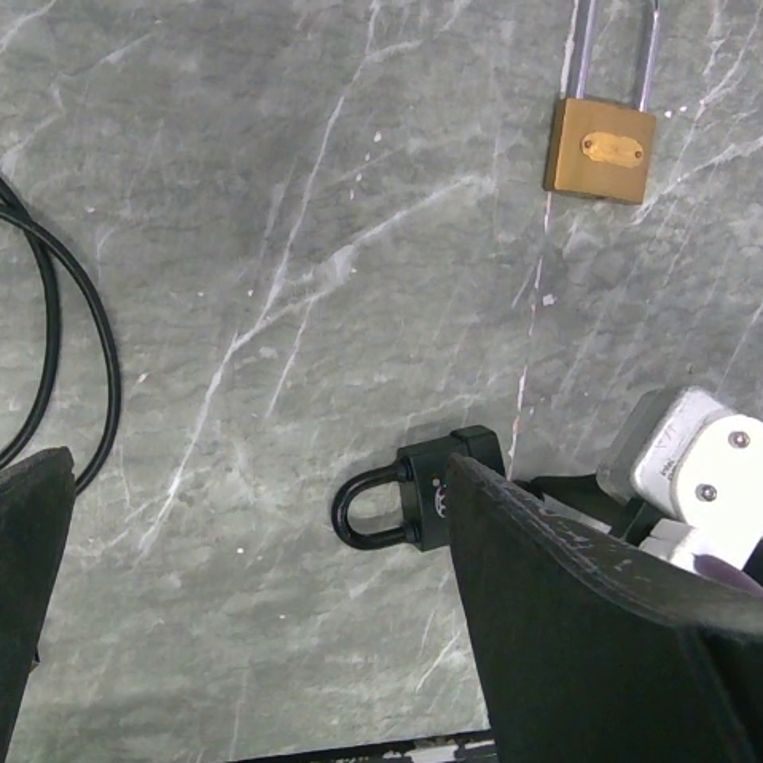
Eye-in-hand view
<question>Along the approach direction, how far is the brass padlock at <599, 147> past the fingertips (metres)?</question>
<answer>0.231</answer>
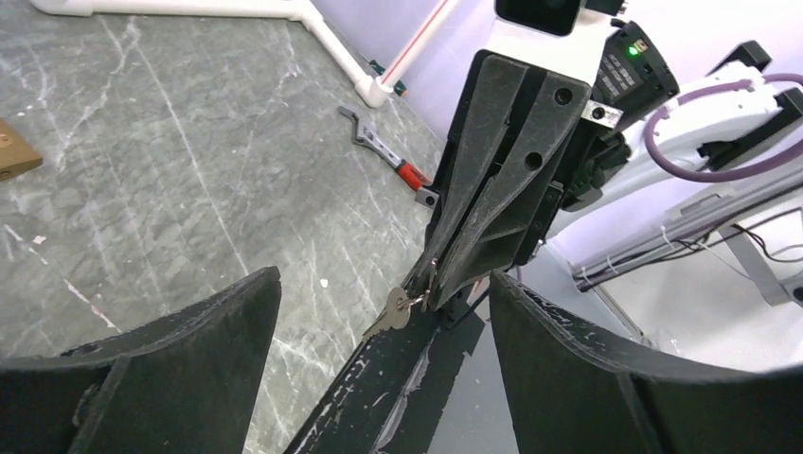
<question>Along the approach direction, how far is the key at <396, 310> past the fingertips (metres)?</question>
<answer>0.007</answer>
